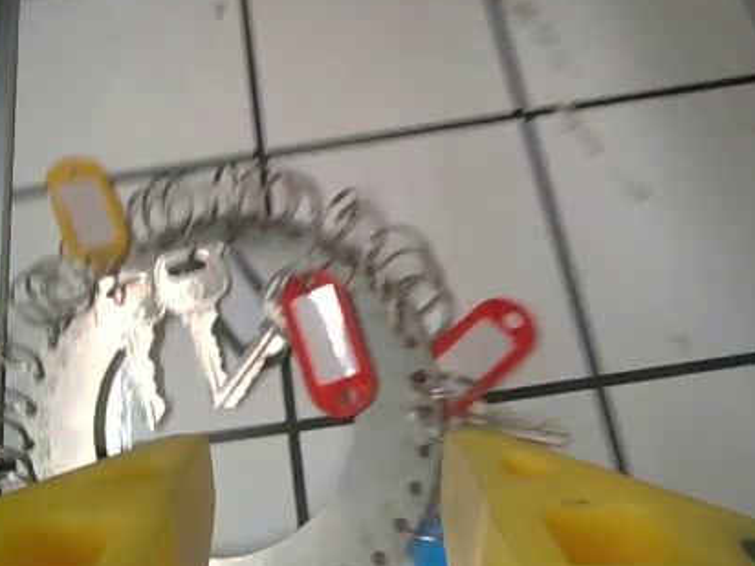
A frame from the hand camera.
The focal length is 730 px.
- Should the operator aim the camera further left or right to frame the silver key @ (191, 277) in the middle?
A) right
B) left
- B
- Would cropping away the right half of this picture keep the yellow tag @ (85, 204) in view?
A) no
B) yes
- B
